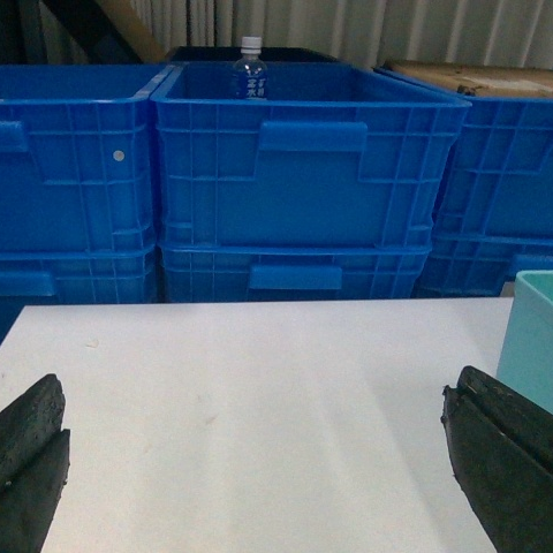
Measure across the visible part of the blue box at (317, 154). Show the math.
Real size ≈ 29.5 cm
Edge pixels: (161, 154), (446, 154)
Size in the image = 446 - 161 = 285 px
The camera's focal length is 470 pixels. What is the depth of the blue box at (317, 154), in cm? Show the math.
Distance from the camera = focal length * real size / size in the image = 470 * 29.5 / 285 = 48.6 cm
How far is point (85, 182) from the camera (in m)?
0.457
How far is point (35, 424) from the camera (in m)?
0.084
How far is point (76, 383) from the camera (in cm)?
41.4
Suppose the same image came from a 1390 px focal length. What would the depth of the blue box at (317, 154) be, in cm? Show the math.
Distance from the camera = focal length * real size / size in the image = 1390 * 29.5 / 285 = 143.9 cm
